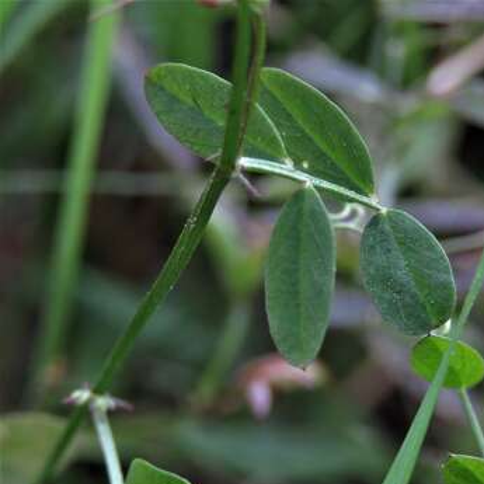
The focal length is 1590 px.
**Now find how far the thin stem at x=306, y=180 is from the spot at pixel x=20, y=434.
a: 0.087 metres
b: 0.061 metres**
b

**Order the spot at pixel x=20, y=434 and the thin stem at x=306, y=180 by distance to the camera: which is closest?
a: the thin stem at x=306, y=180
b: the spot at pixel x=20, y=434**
a

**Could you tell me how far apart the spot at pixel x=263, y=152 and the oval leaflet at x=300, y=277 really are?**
0.011 metres

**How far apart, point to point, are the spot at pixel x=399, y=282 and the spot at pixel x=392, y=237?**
0.004 metres

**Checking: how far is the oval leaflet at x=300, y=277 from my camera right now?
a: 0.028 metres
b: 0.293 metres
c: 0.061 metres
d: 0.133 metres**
d

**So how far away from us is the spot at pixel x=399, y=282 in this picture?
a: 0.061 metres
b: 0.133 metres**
b

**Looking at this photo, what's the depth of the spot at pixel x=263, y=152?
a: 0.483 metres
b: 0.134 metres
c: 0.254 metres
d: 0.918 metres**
b

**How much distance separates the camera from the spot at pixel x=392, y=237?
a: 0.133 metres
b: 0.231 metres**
a

